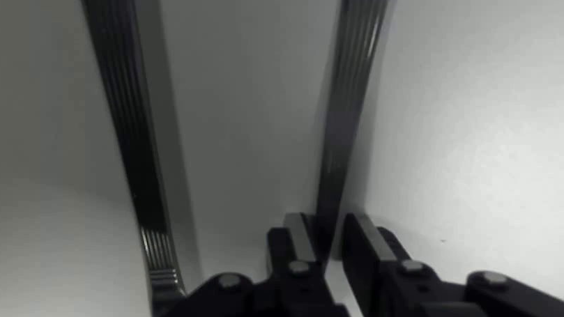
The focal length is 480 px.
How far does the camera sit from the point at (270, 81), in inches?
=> Roughly 6.0 inches
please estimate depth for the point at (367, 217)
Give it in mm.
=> Roughly 167 millimeters
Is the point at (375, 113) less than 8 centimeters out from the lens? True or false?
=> False
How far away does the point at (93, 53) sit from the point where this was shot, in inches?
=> Roughly 5.7 inches
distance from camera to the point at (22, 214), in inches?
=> Roughly 6.2 inches
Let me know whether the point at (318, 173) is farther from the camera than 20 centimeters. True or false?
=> False
